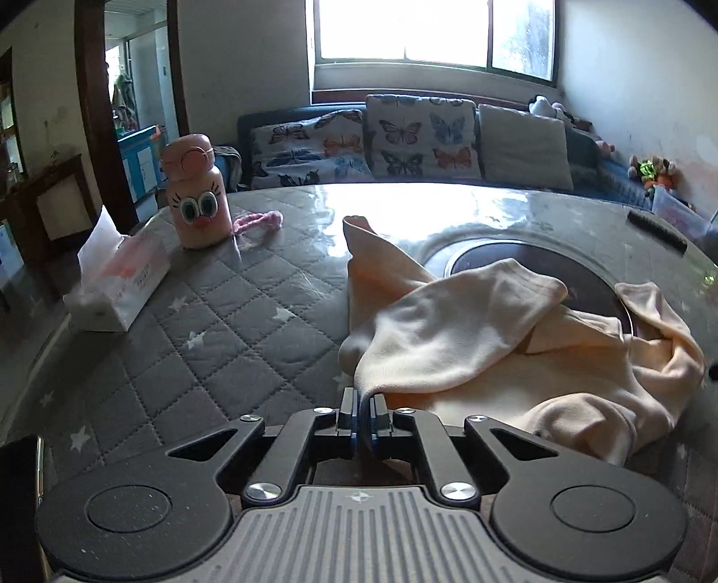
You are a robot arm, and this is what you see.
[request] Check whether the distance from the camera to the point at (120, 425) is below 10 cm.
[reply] no
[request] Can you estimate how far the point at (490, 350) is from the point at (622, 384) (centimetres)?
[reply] 12.4 cm
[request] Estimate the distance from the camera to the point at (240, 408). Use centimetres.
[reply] 23.5 cm
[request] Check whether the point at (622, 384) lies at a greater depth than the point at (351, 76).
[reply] no
